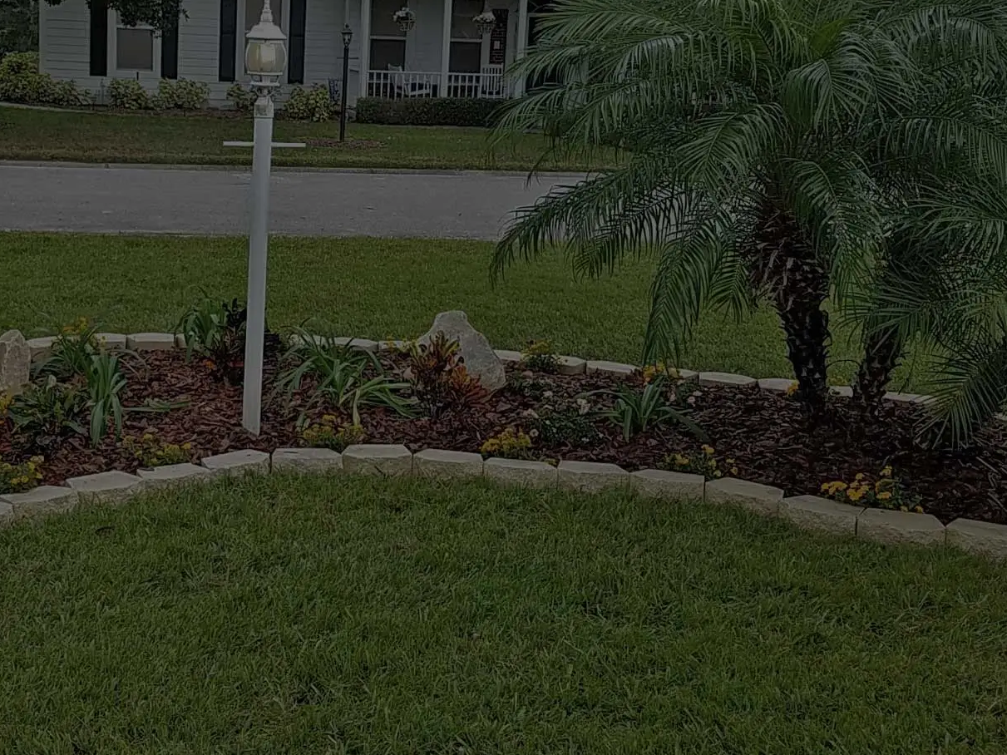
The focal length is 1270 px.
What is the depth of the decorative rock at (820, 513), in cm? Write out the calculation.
Edge pixels: (780, 505), (856, 522)
True size: about 23.7 cm
Apparent size = sqrt((856 - 780)^2 + (522 - 505)^2) = 78 px
Distance from the camera = focal length * true size / apparent size = 1270 * 23.7 / 78 = 385.9 cm
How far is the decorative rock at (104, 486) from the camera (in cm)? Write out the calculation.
Edge pixels: (70, 488), (141, 479)
True size: about 22.0 cm
Apparent size = sqrt((141 - 70)^2 + (488 - 479)^2) = 72 px
Distance from the camera = focal length * true size / apparent size = 1270 * 22.0 / 72 = 388.1 cm
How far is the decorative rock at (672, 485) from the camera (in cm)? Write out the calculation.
Edge pixels: (630, 480), (704, 489)
True size: about 23.8 cm
Apparent size = sqrt((704 - 630)^2 + (489 - 480)^2) = 75 px
Distance from the camera = focal length * true size / apparent size = 1270 * 23.8 / 75 = 403.0 cm
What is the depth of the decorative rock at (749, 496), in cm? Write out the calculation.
Edge pixels: (705, 487), (780, 504)
True size: about 24.3 cm
Apparent size = sqrt((780 - 705)^2 + (504 - 487)^2) = 77 px
Distance from the camera = focal length * true size / apparent size = 1270 * 24.3 / 77 = 400.8 cm
